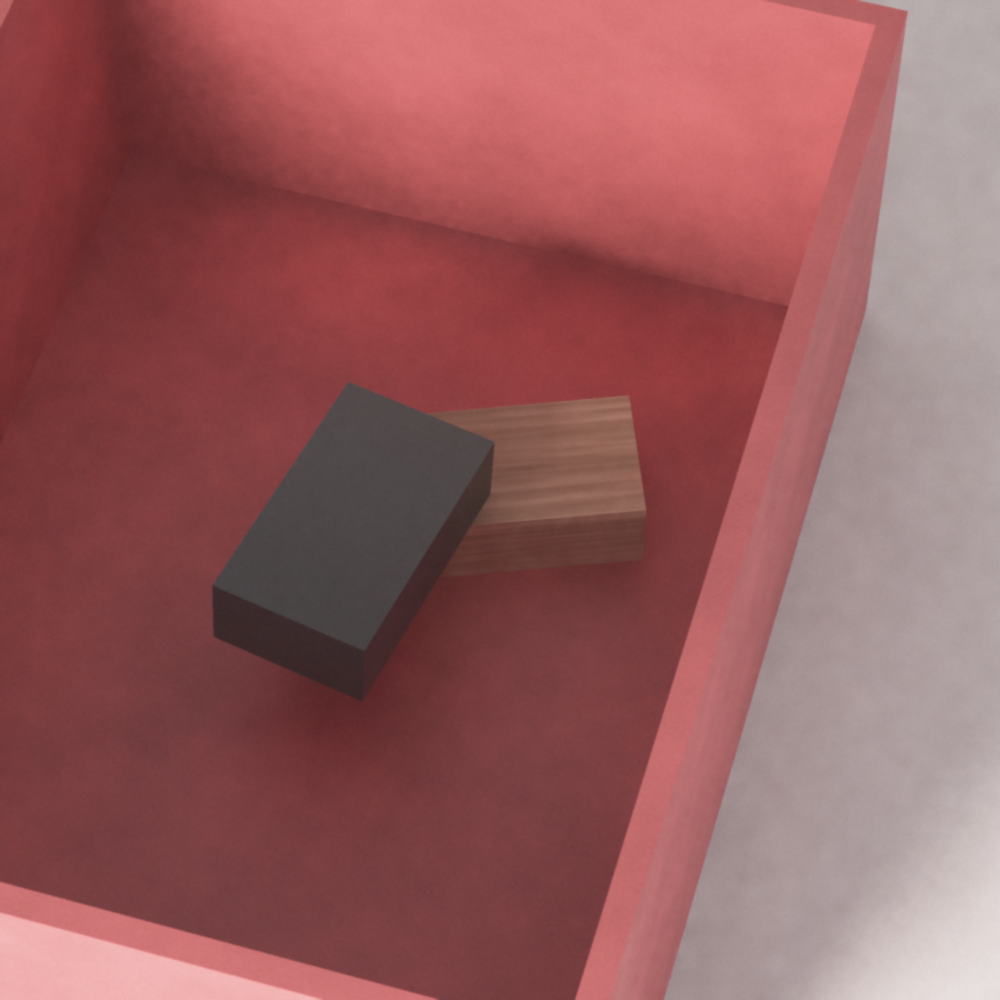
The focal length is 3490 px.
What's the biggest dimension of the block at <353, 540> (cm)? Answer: Approximately 10.3 centimeters
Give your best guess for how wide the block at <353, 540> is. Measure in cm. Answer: Approximately 6.3 centimeters
